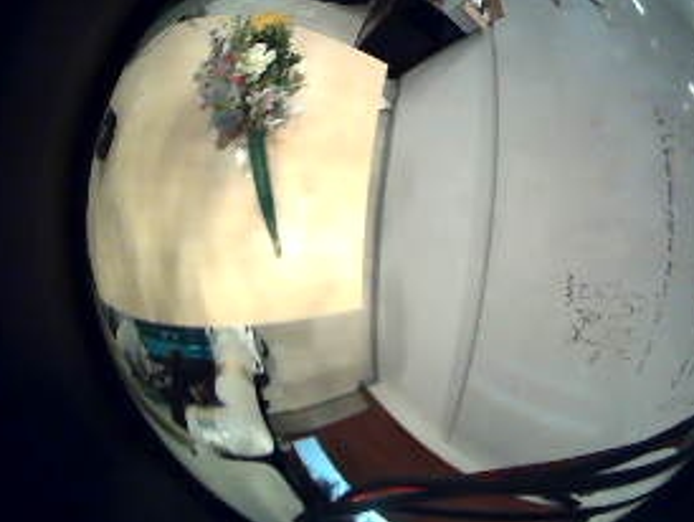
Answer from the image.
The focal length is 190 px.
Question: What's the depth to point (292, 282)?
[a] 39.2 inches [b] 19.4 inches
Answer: b

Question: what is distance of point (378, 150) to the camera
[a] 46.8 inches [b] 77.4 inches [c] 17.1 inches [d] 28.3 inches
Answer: a

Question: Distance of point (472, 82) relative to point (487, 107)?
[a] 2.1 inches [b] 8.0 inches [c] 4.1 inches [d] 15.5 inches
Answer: b

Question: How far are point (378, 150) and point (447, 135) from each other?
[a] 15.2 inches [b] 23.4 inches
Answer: b

